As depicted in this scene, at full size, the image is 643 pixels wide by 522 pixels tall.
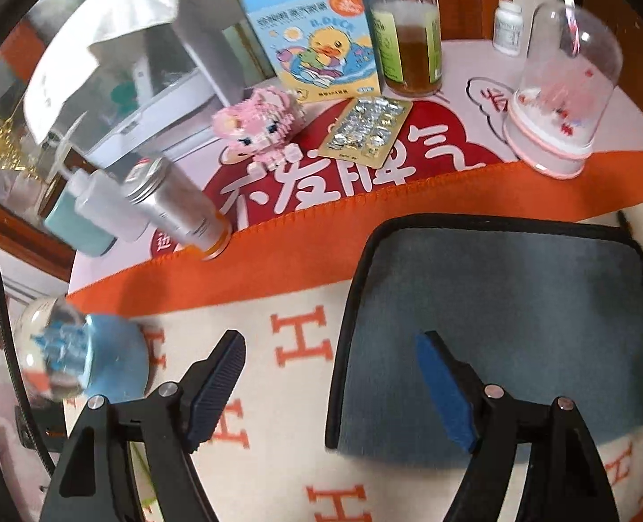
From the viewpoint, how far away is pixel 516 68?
0.869ft

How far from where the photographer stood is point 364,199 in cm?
23.9

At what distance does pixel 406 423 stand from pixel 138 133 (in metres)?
0.414

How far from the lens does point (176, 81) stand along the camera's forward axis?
23.8cm

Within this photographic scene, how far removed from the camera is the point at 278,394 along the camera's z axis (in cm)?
19.6

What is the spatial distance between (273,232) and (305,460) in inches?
7.85

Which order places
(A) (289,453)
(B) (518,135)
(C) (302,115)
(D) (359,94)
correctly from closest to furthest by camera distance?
1. (A) (289,453)
2. (B) (518,135)
3. (C) (302,115)
4. (D) (359,94)

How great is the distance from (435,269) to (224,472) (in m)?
0.248

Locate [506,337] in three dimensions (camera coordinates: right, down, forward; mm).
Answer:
(131, 54, 157)

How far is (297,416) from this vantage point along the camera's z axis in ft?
0.610

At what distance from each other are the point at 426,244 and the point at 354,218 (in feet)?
0.220

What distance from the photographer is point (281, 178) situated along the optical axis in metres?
0.278

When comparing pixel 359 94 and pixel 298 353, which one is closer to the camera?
pixel 298 353

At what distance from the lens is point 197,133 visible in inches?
13.14

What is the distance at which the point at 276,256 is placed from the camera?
0.242m

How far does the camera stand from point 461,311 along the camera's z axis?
6.83 inches

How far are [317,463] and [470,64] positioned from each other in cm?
51.3

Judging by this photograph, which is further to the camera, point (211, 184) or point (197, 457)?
point (211, 184)

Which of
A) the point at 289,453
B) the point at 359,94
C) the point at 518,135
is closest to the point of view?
the point at 289,453

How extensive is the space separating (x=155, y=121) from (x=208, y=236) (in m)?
0.184

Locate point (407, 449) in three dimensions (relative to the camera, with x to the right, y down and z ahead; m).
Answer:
(0.054, 0.121, 0.140)

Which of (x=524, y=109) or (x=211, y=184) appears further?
(x=211, y=184)

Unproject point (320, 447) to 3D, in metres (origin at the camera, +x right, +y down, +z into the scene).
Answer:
(-0.002, 0.140, 0.172)
